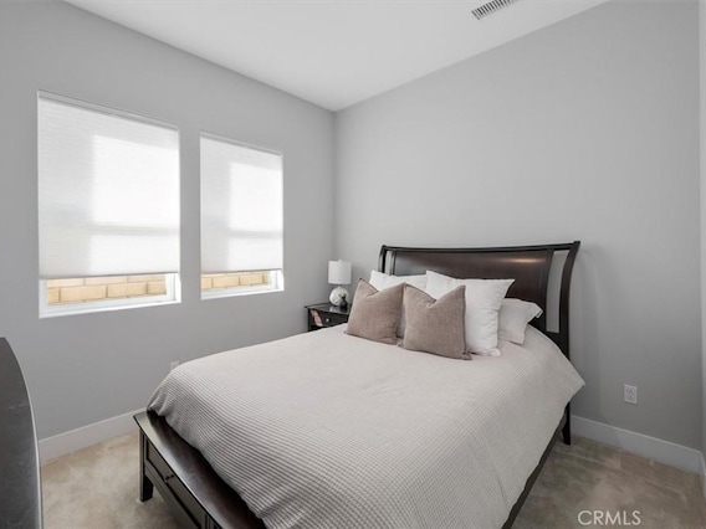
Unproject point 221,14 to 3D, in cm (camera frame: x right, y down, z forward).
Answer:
(-87, -165, 233)

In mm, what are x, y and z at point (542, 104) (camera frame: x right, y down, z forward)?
(1347, -1139, 2566)

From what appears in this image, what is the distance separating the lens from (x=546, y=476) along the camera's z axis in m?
2.00

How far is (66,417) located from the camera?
2241mm

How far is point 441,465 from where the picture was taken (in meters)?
1.10

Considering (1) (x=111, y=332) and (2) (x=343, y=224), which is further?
(2) (x=343, y=224)

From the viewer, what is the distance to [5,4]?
6.57 ft

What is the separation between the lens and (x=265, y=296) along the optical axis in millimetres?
3405

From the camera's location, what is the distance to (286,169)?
354 centimetres

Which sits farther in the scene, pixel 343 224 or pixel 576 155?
pixel 343 224

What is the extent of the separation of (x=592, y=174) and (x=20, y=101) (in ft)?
11.7

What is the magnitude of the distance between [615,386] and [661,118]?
5.46 feet

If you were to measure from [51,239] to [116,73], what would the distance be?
3.97 feet

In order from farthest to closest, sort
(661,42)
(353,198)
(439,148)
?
1. (353,198)
2. (439,148)
3. (661,42)

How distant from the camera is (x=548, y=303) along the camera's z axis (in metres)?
2.52

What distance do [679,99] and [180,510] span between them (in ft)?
10.7

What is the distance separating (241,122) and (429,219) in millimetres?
1884

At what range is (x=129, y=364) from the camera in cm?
253

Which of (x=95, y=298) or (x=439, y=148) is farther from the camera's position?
(x=439, y=148)

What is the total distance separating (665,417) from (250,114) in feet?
12.3

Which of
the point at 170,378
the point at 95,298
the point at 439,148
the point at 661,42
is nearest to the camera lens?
the point at 170,378

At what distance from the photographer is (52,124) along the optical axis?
2202mm

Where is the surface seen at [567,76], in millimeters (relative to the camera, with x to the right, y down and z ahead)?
(1459, -1284, 2458)
